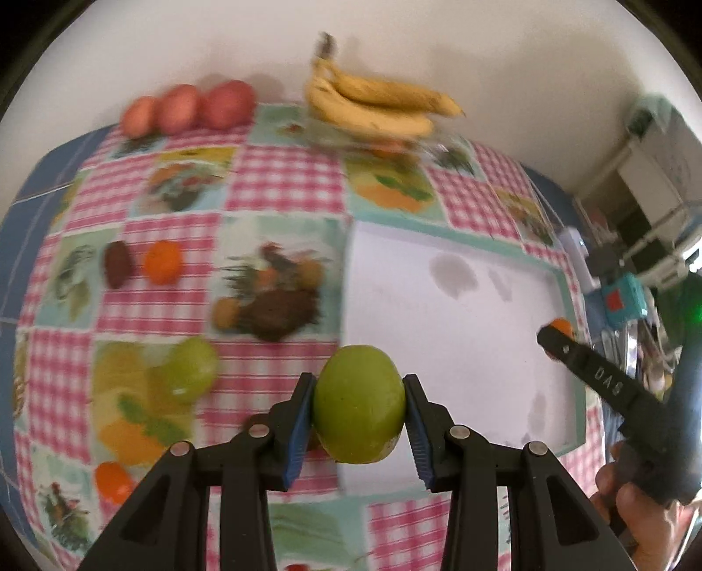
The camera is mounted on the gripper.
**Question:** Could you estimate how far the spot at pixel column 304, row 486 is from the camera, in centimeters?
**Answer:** 16.6

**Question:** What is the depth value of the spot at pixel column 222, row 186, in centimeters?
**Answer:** 23.7

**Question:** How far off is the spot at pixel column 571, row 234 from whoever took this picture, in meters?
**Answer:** 0.345

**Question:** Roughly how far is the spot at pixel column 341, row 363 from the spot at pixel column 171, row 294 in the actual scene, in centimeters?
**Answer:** 17.9

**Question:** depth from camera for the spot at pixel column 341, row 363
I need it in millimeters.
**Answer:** 103

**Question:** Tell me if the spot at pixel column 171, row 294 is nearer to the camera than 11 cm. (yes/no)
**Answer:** no

